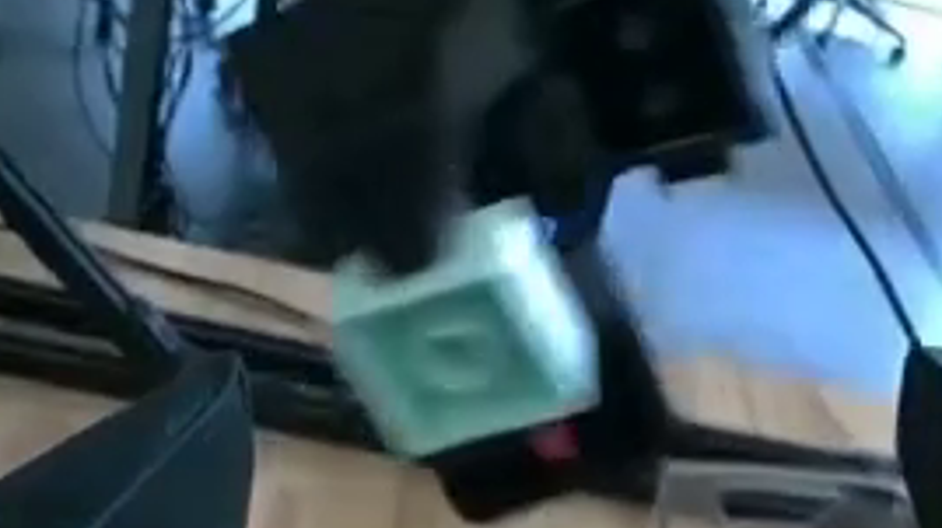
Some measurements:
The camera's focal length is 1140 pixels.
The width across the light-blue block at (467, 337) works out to 38 mm.
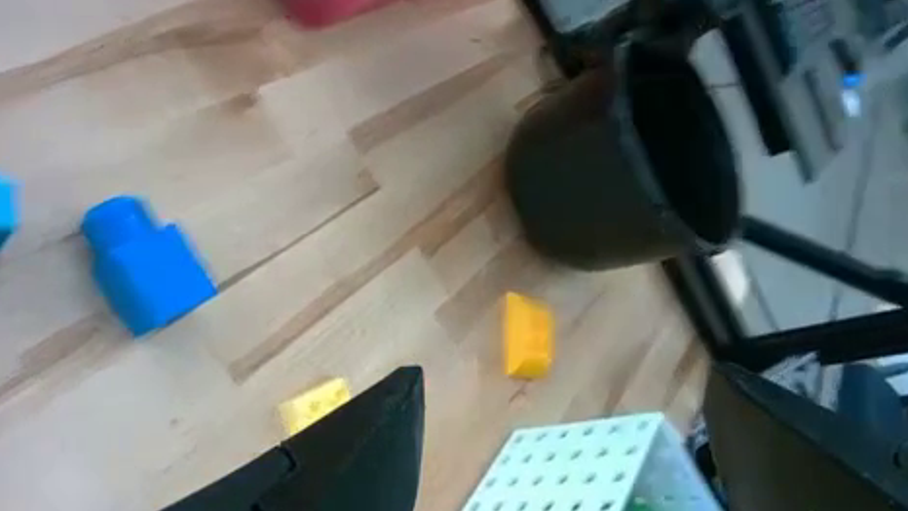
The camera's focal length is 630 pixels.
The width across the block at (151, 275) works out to 42 mm.
